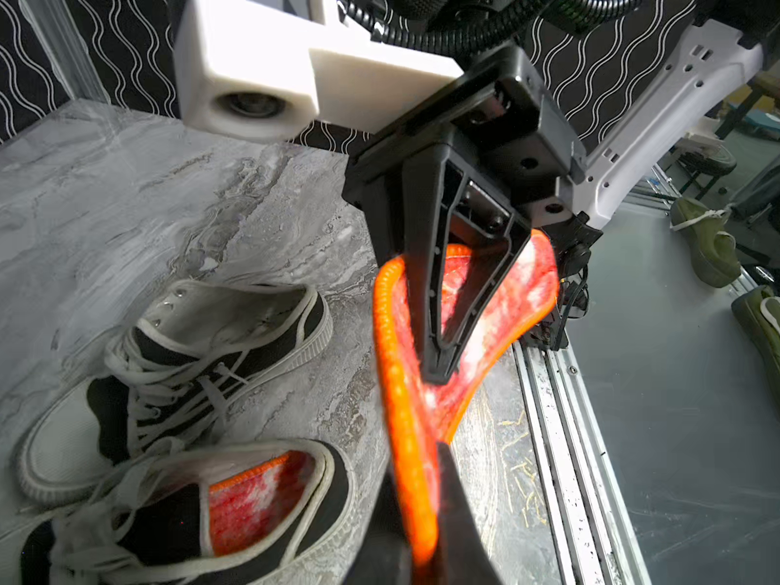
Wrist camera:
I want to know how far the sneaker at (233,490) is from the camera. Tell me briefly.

Somewhere near 24.9 cm.

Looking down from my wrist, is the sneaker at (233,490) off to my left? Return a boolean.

True

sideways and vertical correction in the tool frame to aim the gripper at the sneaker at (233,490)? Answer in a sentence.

Move 14.6 cm to the left and 16.1 cm down.

